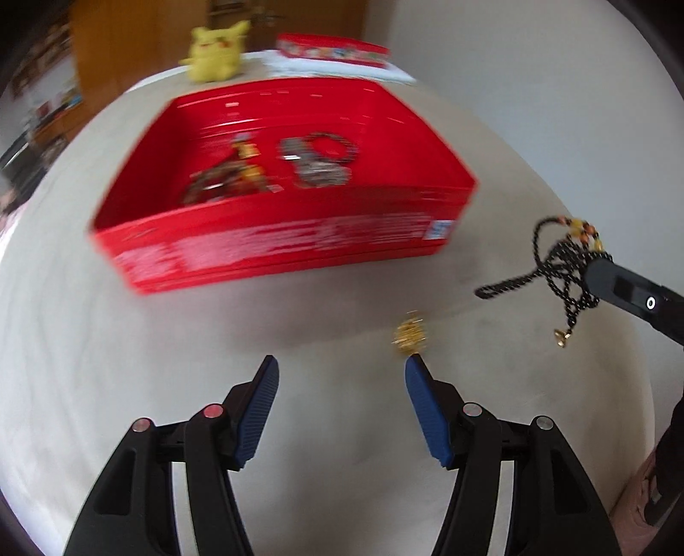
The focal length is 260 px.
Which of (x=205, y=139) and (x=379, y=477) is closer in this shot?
(x=379, y=477)

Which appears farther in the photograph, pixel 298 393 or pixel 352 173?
pixel 352 173

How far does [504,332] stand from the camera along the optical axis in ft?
0.555

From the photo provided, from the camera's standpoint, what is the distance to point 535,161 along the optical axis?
0.719m

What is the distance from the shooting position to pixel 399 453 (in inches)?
4.83

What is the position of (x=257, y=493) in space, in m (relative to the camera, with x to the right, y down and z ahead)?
(-0.044, 0.106, 0.102)

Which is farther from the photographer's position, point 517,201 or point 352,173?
point 517,201

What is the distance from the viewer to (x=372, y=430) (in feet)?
0.422

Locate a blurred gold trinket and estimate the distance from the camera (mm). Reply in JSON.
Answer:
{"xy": [411, 334], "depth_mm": 157}

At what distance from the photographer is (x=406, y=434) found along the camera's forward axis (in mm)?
128

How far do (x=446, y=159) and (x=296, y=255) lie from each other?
136 mm

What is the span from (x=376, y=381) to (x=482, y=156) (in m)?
0.362

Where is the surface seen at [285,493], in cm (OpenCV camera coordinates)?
(-2.9, 10.5, 10.4)

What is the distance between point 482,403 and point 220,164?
29.1 centimetres

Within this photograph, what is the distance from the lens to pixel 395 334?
0.520 ft

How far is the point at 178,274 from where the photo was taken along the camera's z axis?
0.444 feet

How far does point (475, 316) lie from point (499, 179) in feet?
0.786

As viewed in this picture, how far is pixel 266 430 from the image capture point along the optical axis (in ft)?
0.399
